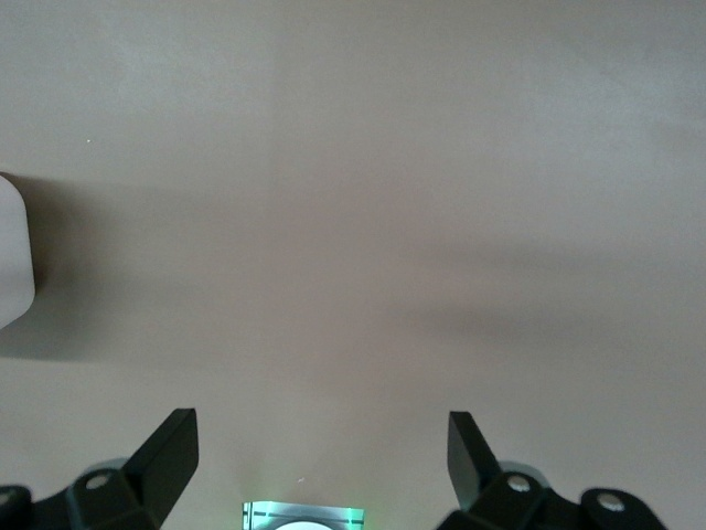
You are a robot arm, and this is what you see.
(1) How far is the point at (590,361) from where the picture was taken in millimeters?
Solution: The depth is 608 millimetres.
(2) Checking: how far is the point at (313,350) from my camera right now in millimeters?
Solution: 599 millimetres.
(3) Please tell me the depth of the point at (325,21) as seen from the camera. I need it in millimeters.
Solution: Depth: 481 millimetres.
